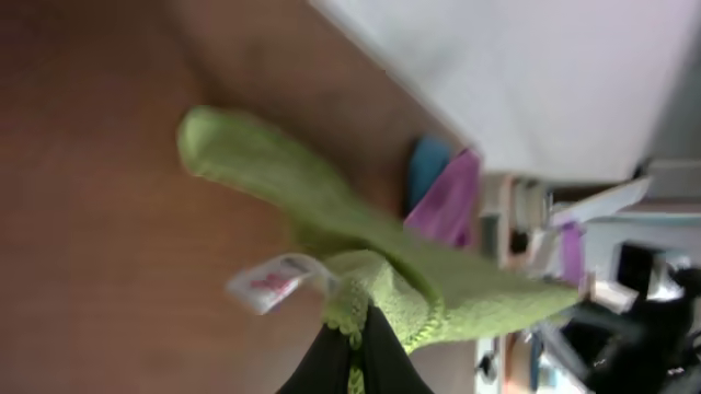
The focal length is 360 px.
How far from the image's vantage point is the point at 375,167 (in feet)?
1.597

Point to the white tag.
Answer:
(266, 284)

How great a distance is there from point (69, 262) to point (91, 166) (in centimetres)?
5.6

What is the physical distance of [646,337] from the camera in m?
0.262

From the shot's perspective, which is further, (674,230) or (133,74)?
(674,230)

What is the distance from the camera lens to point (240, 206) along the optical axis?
11.74 inches

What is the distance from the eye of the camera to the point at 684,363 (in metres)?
0.240

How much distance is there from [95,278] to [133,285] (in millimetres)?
22

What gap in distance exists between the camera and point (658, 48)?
52.1cm

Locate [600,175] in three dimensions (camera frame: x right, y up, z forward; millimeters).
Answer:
(863, 77, 1229)

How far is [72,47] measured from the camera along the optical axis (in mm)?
201

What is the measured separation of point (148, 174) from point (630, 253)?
14.87 inches

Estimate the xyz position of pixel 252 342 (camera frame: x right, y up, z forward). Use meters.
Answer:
(-0.087, -0.125, 0.306)

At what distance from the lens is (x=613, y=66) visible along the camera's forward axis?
56.7 centimetres

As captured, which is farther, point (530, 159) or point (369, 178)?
point (530, 159)

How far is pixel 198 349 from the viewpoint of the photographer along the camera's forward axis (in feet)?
0.865

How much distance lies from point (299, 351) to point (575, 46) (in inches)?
21.91

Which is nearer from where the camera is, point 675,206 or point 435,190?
point 435,190
